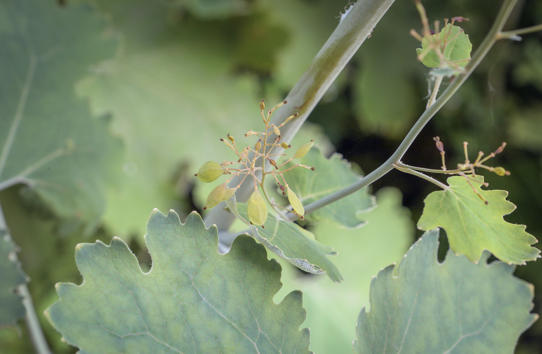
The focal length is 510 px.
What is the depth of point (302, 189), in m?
0.175
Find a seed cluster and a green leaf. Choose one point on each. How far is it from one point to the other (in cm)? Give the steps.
Seed cluster: at (253, 166), depth: about 13.2 cm
Green leaf: at (293, 244), depth: about 12.7 cm
Gap in the image plane: about 2.2 cm
Depth gap = 13.2 - 12.7 = 0.5 cm
Distance = sqrt(gap in the image plane^2 + depth gap^2) = sqrt(2.2^2 + 0.5^2) = 2.3 cm
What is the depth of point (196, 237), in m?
0.133
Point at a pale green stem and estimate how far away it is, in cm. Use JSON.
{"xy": [421, 176], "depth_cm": 12.6}
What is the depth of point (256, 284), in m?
0.136
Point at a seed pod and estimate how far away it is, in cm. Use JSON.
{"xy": [257, 208], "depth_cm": 12.3}
